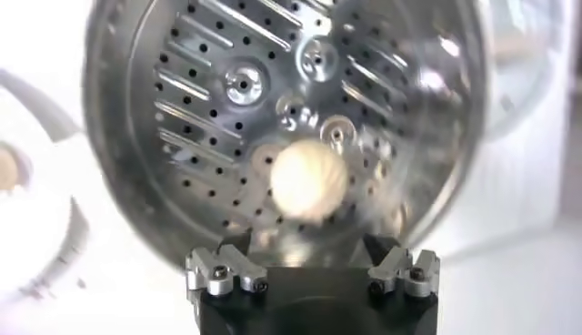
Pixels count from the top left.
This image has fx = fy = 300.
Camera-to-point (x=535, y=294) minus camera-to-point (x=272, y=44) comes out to 19.7 cm.
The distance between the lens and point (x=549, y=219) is 60.8 cm.
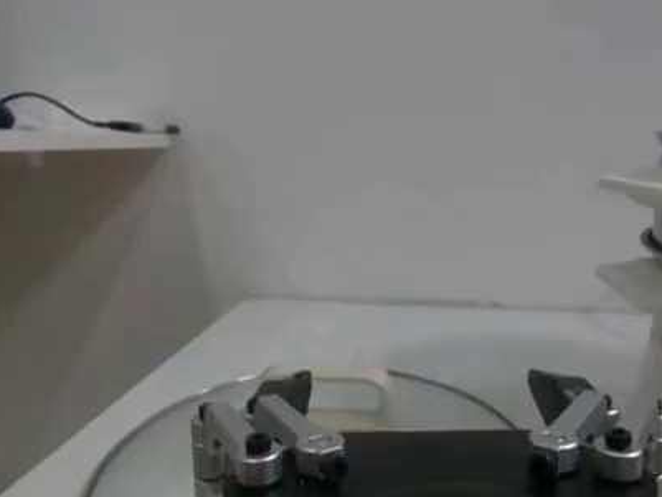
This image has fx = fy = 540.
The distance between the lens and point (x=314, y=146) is 68.2 cm.
